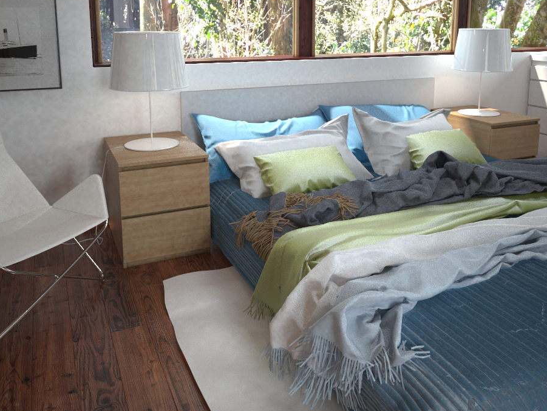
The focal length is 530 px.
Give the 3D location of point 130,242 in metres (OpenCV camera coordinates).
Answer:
(-0.67, 0.17, 2.59)

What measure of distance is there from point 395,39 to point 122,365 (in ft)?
9.30

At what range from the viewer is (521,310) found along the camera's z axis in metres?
1.67

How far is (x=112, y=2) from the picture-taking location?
2.89 meters

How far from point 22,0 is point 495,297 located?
2.51m

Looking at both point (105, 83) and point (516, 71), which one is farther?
point (516, 71)

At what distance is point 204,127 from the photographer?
9.81 ft

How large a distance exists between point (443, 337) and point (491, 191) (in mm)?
1056

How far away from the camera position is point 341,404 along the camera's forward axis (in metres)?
1.66

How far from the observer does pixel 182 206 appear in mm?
2631

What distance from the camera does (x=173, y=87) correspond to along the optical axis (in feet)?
8.42

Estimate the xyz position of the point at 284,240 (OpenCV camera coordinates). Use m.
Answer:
(0.04, 0.13, 2.05)

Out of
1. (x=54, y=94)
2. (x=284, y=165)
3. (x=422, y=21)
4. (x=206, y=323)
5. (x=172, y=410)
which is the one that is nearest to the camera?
(x=172, y=410)

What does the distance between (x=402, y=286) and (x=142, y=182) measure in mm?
1361

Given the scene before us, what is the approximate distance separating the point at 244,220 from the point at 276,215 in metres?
0.15

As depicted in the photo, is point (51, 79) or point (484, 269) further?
point (51, 79)

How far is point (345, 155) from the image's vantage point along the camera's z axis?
2.89m

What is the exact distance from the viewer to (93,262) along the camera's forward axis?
100.0 inches

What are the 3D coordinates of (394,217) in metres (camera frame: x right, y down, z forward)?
(0.49, 0.05, 2.20)

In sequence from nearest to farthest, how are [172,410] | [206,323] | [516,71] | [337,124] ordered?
[172,410] < [206,323] < [337,124] < [516,71]

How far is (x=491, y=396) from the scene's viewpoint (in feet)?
4.40

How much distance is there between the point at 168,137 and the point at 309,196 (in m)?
0.99

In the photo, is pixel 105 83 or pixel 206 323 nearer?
pixel 206 323
